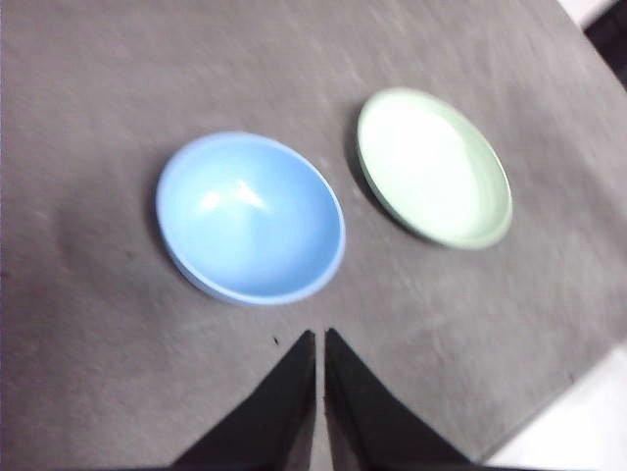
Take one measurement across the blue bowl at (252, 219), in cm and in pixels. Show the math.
True size ≈ 14.2 cm
Edge pixels: (157, 218), (343, 218)
Size in pixels = 343 - 157 = 186 px
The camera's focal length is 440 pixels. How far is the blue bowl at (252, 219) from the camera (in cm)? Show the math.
Distance from the camera = focal length · true size / size in pixels = 440 · 14.2 / 186 = 33.6 cm
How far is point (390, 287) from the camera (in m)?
0.409
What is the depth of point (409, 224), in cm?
43.1
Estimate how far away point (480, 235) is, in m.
0.471
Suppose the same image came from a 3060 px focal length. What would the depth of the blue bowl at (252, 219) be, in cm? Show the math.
Distance from the camera = focal length · true size / size in pixels = 3060 · 14.2 / 186 = 233.6 cm
